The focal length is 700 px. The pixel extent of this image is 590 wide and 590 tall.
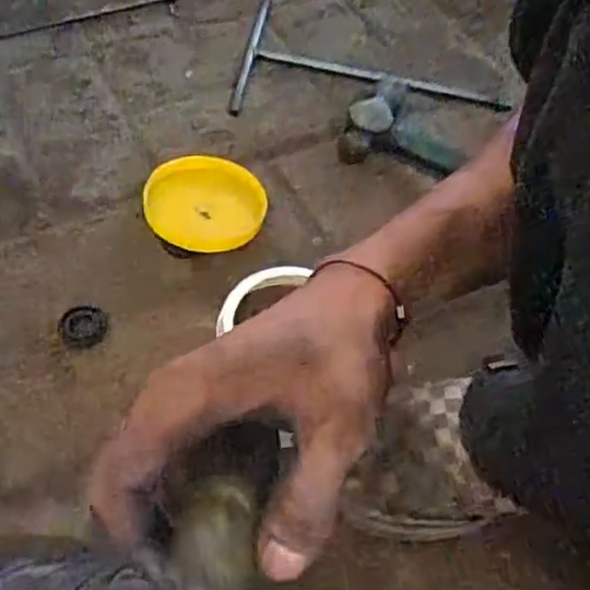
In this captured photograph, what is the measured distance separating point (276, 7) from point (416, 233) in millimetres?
546

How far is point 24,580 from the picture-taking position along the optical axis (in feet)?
1.201

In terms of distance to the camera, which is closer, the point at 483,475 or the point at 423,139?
the point at 483,475

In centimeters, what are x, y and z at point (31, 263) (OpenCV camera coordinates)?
(-21.8, -2.5, 56.0)

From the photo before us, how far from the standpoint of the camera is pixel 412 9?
32.48 inches

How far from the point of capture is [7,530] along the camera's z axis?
0.465 meters

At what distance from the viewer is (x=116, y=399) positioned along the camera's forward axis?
0.520 metres

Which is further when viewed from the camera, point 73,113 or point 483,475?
point 73,113

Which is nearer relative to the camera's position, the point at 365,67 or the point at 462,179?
the point at 462,179

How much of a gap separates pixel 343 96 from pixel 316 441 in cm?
53.3

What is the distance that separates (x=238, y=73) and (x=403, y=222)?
18.02 inches

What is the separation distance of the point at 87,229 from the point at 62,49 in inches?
9.30

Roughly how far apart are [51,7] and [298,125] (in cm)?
32.0

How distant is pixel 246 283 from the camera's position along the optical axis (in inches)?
19.34

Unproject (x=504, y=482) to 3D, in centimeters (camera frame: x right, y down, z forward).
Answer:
(13.3, 11.9, 50.1)

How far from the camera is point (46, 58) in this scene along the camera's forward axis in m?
0.687

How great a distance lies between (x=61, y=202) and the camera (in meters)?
0.600

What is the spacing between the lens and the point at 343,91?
72.6 cm

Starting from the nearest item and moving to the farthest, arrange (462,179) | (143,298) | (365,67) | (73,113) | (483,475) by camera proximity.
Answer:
(462,179), (483,475), (143,298), (73,113), (365,67)

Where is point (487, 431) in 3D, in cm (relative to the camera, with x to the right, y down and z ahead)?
(12.5, 8.7, 50.4)

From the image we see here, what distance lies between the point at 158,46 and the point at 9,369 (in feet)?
1.304

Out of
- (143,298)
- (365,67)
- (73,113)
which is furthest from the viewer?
(365,67)

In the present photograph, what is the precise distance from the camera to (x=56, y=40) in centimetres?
69.6
